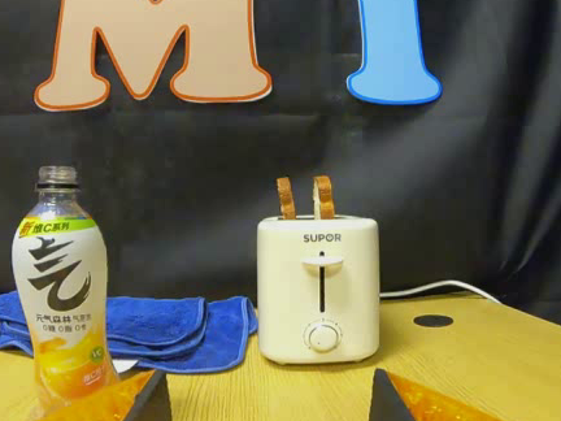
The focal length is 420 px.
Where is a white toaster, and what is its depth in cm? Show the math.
Pixel: (316, 255)
Opposite edges: (257, 289), (379, 289)
Apparent size = 379 − 257 = 122 px
Physical size ≈ 12.6 cm
Distance = focal length × physical size / apparent size = 420 × 12.6 / 122 = 43.4 cm
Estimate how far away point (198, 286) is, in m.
0.703
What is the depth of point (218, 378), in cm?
38.7
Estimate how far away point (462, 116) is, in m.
0.706
